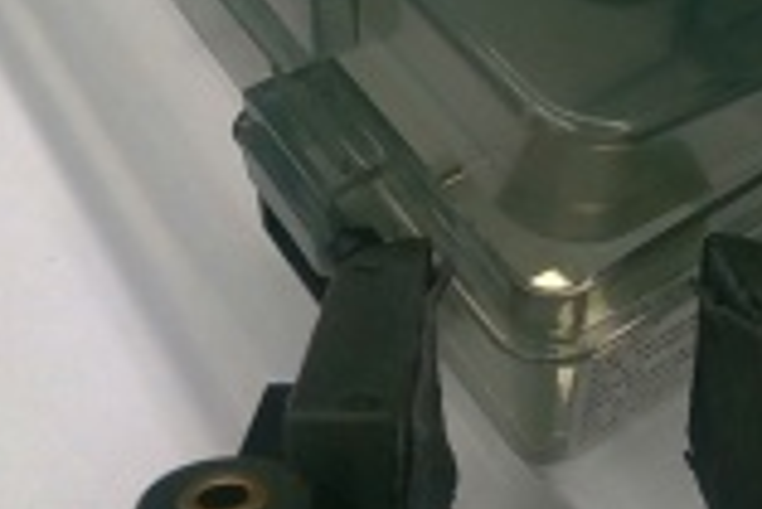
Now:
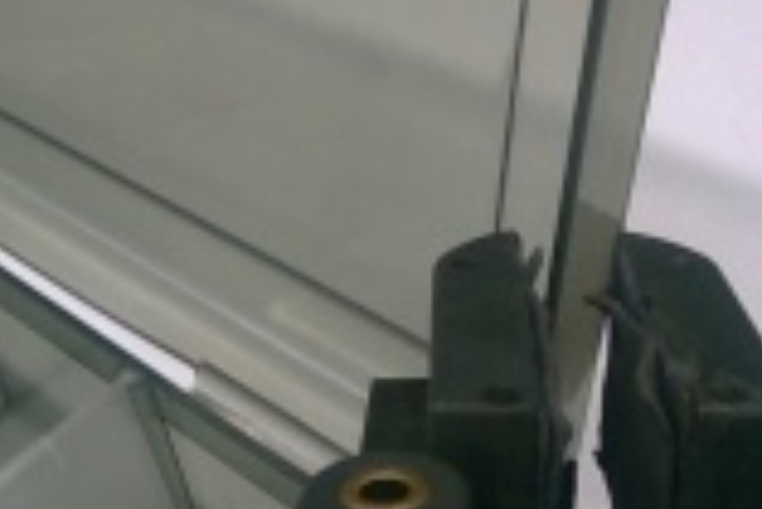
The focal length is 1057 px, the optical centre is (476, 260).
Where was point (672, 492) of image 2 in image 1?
on the gripper
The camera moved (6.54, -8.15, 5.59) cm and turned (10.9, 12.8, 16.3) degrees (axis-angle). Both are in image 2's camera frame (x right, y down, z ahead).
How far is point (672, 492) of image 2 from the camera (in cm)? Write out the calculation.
Same point in image 1: it moves with the camera, so can't triangulate
Depth ≈ 8.1 cm
